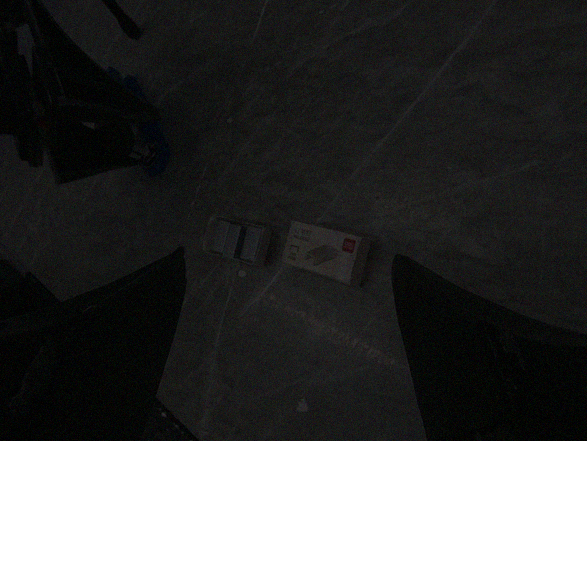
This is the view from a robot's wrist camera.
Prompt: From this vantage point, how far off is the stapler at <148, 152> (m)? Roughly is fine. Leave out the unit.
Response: 0.37

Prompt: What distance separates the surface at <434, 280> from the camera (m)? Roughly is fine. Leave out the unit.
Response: 0.11

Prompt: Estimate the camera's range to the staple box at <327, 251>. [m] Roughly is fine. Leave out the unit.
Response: 0.24

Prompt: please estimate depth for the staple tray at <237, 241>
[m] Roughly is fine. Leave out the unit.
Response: 0.28

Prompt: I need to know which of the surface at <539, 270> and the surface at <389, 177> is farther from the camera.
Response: surface at <389, 177>

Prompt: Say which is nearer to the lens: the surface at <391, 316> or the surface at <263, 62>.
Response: surface at <391, 316>

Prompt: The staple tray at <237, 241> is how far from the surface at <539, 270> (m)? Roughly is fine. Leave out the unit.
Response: 0.20

